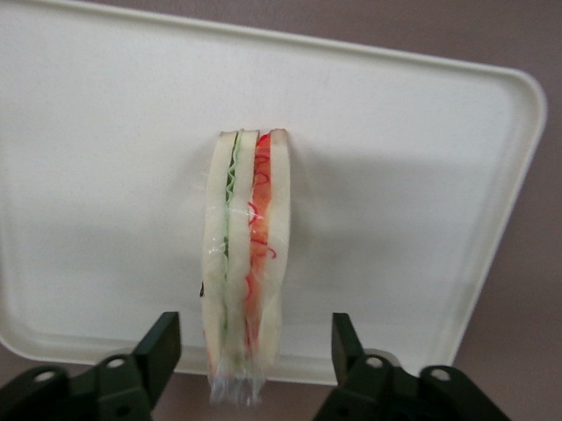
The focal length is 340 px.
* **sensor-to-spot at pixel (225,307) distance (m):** 0.17
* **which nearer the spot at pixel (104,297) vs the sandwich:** sandwich
